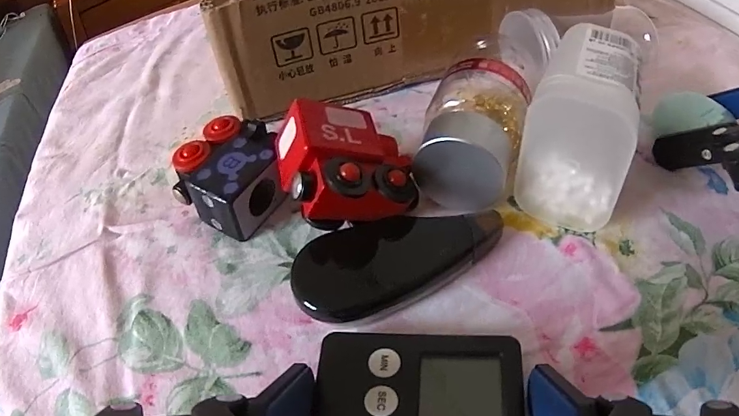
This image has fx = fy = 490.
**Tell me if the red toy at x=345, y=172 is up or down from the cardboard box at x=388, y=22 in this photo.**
Down.

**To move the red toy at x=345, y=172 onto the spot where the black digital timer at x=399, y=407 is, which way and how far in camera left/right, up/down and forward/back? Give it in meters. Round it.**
Right 0.02 meters, down 0.07 meters, back 0.04 meters.

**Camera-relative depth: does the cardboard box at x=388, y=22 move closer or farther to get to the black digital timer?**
Closer.

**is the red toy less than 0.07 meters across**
Yep.

